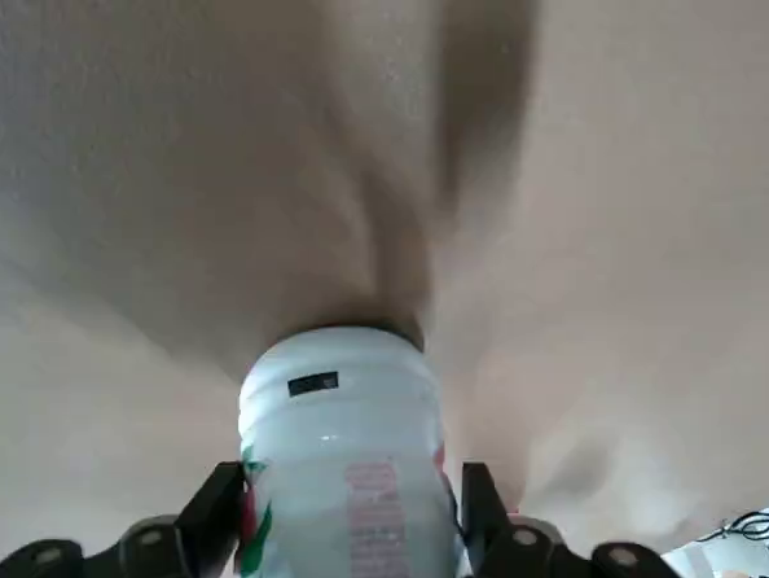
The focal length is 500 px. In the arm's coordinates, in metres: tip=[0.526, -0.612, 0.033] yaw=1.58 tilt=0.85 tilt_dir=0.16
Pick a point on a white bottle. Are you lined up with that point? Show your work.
White bottle: pixel (350, 521)
Where the gripper would land if it went straight down: (342, 376)
Error right in the image ≈ -0.003 m
Error up in the image ≈ 0.032 m (measured parallel to the ground, though from here the point appears below the landing spot)
Image right, in the arm's axes = (cos(yaw), sin(yaw)) = (cos(1.58), sin(1.58)) = (-0.009, 1.000)
Image up, in the arm's axes = (-sin(yaw), cos(yaw)) = (-1.000, -0.009)
Move = error right × image right + error up × image up = -0.003 × (-0.009, 1.000) + 0.032 × (-1.000, -0.009) = (-0.032, -0.003) m
New position = tip + move = (0.526, -0.612) + (-0.032, -0.003) = (0.494, -0.615) m
Distance to move = √((-0.032)² + (-0.003)²) = 0.032 m
Lined up (within 0.02 m)? 0.032 ≥ 0.02, so no
